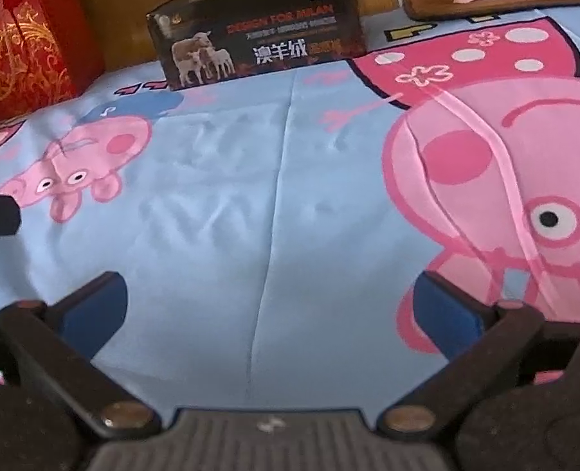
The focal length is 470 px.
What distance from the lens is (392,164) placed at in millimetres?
263

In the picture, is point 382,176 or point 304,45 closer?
point 382,176

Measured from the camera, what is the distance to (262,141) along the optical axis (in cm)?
31.9

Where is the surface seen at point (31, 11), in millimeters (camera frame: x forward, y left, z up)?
(473, 315, 263)

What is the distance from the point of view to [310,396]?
0.571 ft

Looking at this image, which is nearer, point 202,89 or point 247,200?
point 247,200

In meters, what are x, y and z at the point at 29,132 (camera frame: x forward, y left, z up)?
(0.467, 0.288, 0.107)

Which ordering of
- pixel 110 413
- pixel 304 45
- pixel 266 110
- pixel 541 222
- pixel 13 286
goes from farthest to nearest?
pixel 304 45 > pixel 266 110 > pixel 13 286 > pixel 541 222 > pixel 110 413

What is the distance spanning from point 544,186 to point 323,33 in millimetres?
253

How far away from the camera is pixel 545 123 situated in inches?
9.94

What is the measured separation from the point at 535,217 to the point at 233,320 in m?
0.147

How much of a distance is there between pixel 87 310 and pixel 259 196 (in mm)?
177

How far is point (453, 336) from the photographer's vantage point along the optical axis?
0.356ft

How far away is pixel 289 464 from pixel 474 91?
304 mm

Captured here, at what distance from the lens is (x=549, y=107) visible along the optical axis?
26.2 cm

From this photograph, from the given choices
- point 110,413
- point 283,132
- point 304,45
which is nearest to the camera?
point 110,413

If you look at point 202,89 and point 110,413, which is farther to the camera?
point 202,89

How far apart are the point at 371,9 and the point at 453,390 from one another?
575 mm

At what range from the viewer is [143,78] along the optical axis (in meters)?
0.522

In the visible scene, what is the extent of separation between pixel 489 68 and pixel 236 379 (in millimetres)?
282

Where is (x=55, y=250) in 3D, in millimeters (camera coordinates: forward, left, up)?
(281, 148, -14)

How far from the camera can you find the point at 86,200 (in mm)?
319

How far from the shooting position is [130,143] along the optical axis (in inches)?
14.81
